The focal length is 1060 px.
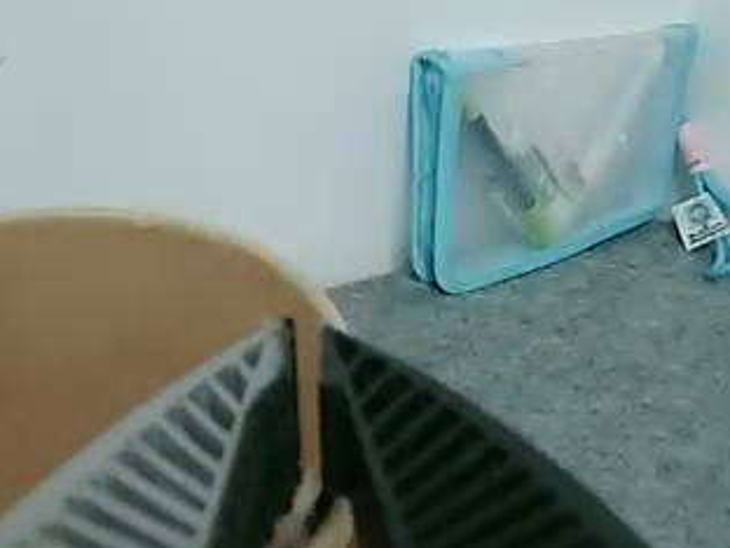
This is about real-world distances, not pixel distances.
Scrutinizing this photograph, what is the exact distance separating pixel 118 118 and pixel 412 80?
0.146 meters

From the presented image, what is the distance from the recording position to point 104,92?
1.293 feet

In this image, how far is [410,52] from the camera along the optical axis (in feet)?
1.584

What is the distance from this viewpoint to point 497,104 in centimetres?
50.7

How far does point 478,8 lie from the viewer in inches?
19.55

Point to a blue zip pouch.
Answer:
(562, 158)

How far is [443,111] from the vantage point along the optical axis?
48.2 centimetres

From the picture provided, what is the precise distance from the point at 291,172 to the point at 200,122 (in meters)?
0.061

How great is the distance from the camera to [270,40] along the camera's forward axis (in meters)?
0.429

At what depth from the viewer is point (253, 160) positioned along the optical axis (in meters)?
0.461

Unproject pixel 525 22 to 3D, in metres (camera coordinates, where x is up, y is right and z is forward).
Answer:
(0.126, 0.081, 0.524)

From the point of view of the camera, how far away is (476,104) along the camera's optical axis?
49.5cm

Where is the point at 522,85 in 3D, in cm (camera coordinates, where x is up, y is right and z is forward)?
(9.2, 7.8, 51.5)
